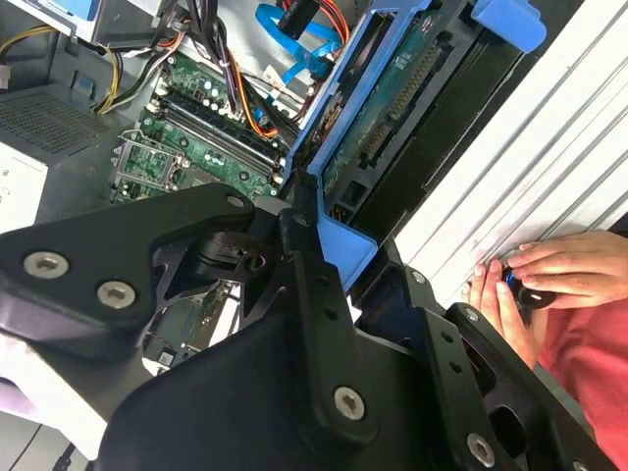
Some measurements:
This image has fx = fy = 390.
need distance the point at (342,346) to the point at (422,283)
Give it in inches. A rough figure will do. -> 2 inches.
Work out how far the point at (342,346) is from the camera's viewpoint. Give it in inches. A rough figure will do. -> 3 inches.
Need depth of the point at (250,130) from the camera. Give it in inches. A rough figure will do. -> 16 inches.
